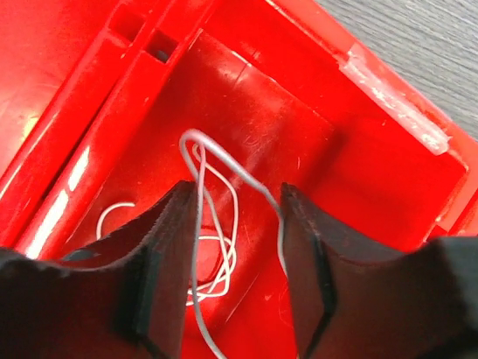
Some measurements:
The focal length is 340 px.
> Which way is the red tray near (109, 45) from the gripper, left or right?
left
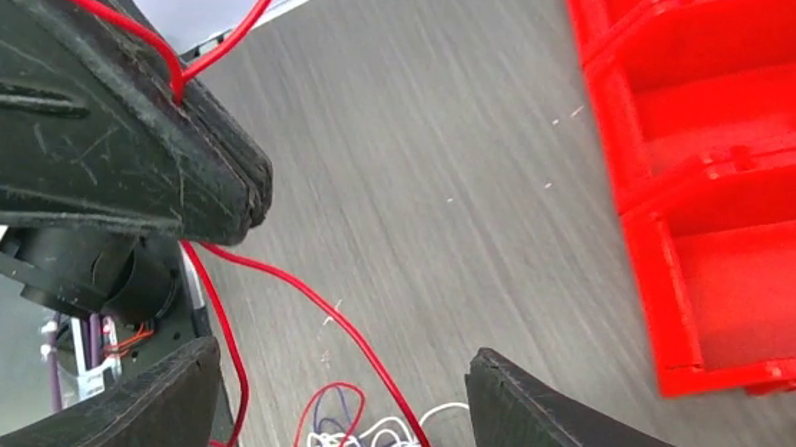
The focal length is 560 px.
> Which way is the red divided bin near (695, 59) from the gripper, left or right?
right
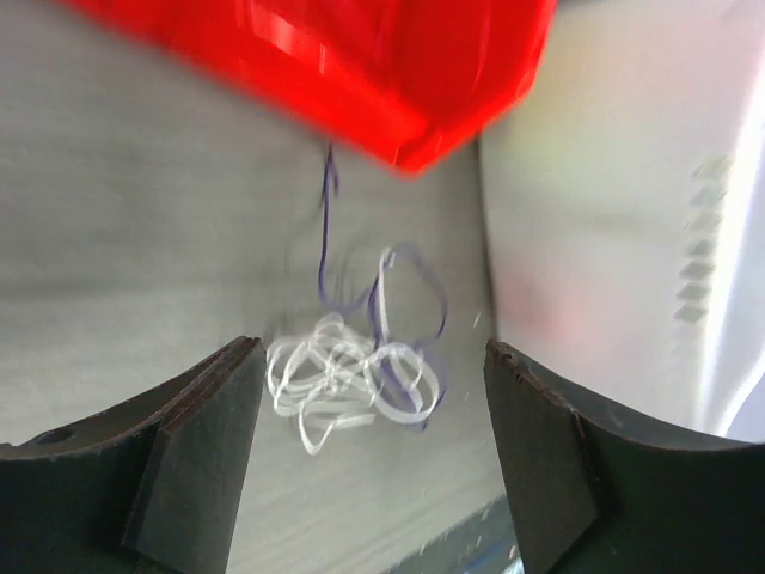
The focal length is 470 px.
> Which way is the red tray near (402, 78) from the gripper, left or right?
right
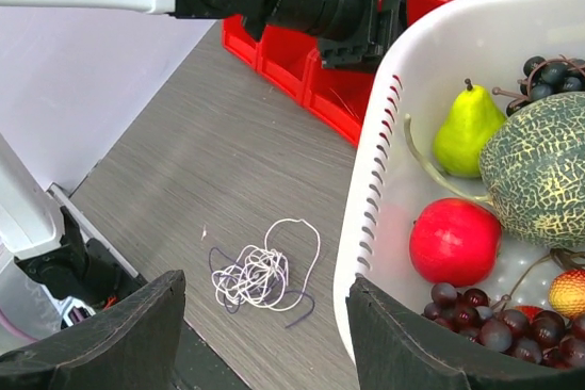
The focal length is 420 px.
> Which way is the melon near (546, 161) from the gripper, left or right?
right
